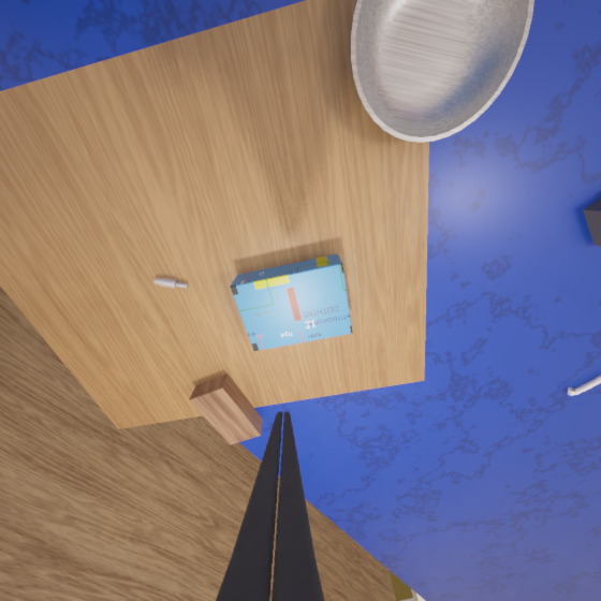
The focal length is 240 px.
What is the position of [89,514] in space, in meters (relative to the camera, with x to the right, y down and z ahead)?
(-0.358, 0.364, 0.412)

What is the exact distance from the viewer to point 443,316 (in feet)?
0.896

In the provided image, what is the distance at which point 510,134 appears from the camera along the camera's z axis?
198mm

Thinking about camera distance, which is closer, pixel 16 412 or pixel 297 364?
pixel 297 364

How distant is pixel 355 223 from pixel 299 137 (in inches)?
3.36

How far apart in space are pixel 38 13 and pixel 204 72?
0.112m

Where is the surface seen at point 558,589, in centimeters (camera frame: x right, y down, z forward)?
(69.5, 77.9, 65.3)

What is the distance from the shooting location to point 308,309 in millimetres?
231

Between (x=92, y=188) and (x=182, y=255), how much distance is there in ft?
0.293

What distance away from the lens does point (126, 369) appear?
0.991 feet

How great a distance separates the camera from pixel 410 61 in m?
0.174

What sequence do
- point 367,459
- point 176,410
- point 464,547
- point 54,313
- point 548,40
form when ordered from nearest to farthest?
point 548,40 → point 54,313 → point 176,410 → point 367,459 → point 464,547

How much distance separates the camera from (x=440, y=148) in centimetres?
20.2

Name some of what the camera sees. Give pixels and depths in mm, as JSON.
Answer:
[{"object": "bowl", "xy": [435, 60], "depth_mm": 174}, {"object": "block", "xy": [226, 409], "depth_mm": 299}, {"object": "plug", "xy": [170, 282], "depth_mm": 242}, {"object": "box", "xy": [293, 303], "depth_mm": 227}]

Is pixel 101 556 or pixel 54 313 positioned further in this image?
pixel 101 556

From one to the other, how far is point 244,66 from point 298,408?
36.0 cm

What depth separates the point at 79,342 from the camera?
284mm

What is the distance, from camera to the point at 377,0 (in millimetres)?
154
